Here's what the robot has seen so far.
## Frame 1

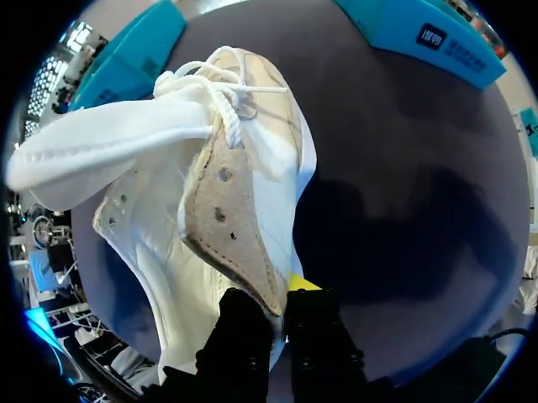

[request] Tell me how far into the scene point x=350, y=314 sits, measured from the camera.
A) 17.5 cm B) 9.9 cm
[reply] A)
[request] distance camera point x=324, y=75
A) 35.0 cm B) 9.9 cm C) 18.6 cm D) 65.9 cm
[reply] C)
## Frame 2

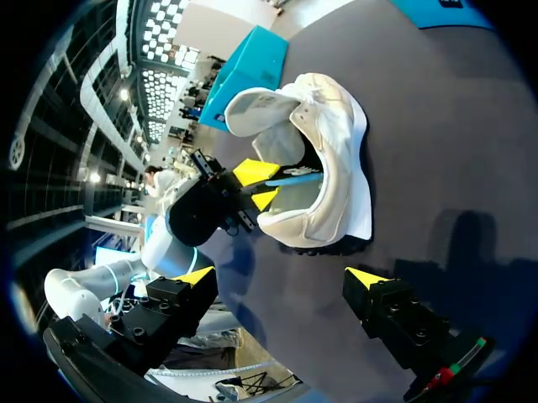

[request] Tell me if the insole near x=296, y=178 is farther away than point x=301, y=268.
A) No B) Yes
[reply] A)
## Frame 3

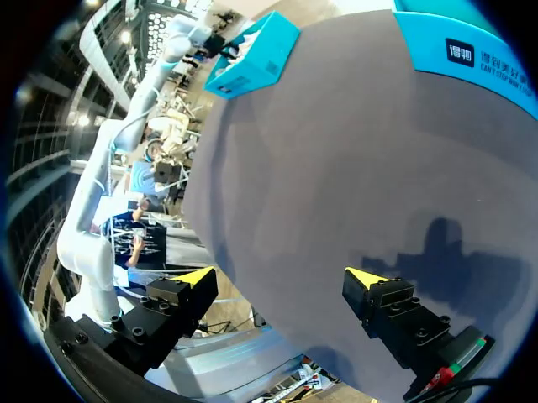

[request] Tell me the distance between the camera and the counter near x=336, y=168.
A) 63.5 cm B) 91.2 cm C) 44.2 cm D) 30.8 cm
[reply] D)
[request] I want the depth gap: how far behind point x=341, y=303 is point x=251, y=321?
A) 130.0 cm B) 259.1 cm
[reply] A)
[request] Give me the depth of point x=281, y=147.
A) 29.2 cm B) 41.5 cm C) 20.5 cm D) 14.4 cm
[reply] B)
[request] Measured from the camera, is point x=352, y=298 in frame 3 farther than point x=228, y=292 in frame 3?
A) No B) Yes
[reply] A)
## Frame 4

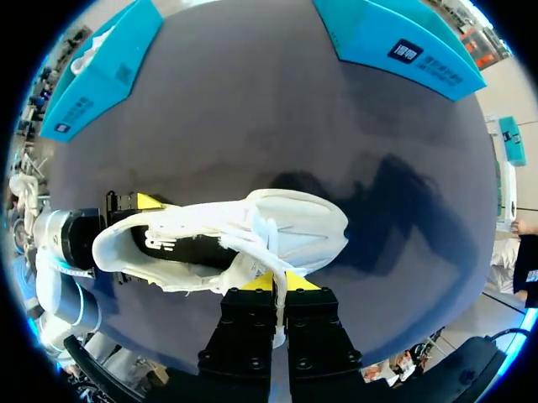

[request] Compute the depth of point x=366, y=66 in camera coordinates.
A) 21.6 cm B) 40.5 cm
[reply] A)
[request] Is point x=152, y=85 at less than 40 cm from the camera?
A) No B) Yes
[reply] B)
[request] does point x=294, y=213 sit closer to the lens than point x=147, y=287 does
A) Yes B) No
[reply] A)
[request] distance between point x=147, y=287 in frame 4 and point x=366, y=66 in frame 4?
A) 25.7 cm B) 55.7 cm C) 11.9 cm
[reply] B)
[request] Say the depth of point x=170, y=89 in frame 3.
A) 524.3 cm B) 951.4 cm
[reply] A)
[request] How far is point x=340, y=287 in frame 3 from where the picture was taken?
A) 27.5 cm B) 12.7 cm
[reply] A)
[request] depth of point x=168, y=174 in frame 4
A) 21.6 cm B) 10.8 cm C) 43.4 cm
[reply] A)
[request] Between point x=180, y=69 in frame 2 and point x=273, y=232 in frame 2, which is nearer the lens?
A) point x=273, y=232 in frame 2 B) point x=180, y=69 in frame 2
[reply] A)
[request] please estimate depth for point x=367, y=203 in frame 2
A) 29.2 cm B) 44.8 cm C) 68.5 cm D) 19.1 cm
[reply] D)
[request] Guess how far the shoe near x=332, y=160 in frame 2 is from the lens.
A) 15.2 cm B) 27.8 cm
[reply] A)
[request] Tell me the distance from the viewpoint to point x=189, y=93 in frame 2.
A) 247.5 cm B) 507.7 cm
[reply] B)
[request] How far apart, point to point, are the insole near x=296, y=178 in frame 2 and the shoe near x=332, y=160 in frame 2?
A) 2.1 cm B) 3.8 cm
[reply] B)
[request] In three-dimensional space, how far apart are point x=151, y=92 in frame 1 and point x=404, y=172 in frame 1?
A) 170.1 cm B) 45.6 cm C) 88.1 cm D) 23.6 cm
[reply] B)
